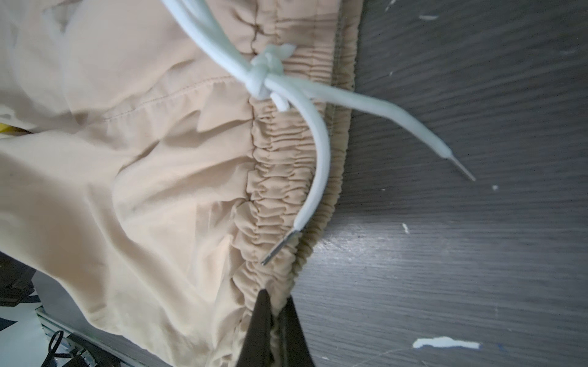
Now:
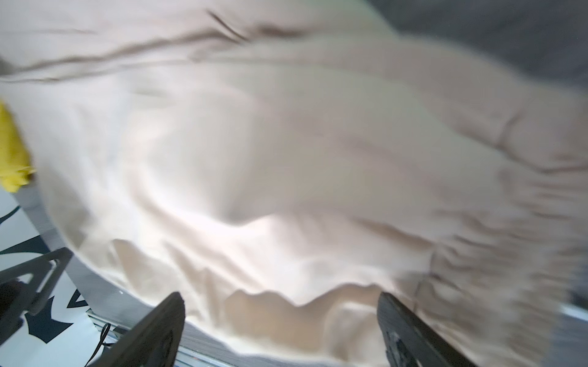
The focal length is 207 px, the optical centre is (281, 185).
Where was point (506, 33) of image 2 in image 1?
out of view
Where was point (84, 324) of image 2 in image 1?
[31, 324]
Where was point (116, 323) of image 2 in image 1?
[72, 329]
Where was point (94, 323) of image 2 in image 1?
[42, 324]
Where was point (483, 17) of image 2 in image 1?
out of view
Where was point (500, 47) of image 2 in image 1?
out of view
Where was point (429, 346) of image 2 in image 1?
on the gripper
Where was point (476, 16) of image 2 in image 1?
out of view
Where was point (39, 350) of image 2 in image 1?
out of view
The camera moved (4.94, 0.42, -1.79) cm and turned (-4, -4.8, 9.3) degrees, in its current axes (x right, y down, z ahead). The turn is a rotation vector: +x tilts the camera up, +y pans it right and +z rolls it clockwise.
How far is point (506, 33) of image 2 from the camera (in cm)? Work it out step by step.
In image 1: out of view, so can't triangulate
Estimated depth ≈ 7.5 cm
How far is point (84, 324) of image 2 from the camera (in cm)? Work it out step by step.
In image 1: (31, 324)
Lens distortion: small, but non-square pixels can throw off triangulation
Estimated depth ≈ 62.8 cm
